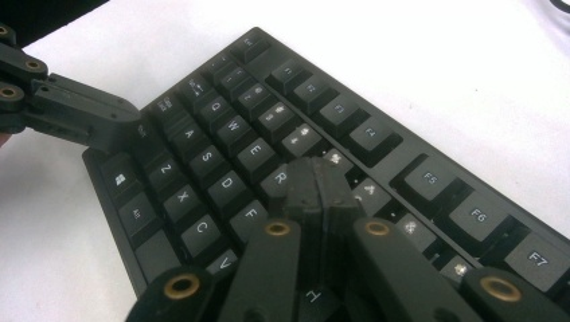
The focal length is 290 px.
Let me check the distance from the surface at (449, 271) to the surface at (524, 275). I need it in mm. 20 mm
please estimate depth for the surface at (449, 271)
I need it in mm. 90 mm
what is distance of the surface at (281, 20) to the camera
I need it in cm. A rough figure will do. 21 cm
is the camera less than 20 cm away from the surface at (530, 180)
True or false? true
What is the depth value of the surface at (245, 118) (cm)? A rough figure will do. 15 cm
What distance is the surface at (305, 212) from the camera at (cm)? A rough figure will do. 7 cm
